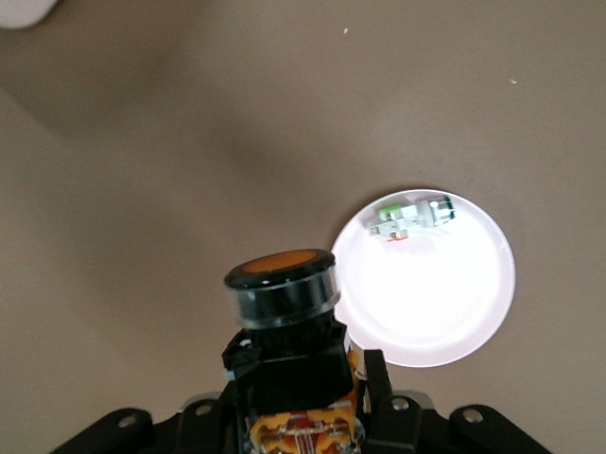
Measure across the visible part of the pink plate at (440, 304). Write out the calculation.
Actual size ≈ 18.5 cm
Edge pixels: (420, 189), (429, 367)
Size in pixels = sqrt((429 - 420)^2 + (367 - 189)^2) = 178 px
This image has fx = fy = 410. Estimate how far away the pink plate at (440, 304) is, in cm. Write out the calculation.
Distance = focal length * actual size / size in pixels = 410 * 18.5 / 178 = 42.6 cm
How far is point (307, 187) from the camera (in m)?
0.418
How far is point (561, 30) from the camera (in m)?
0.379
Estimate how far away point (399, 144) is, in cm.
40.5
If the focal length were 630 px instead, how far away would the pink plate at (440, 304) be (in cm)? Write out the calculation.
Distance = focal length * actual size / size in pixels = 630 * 18.5 / 178 = 65.5 cm
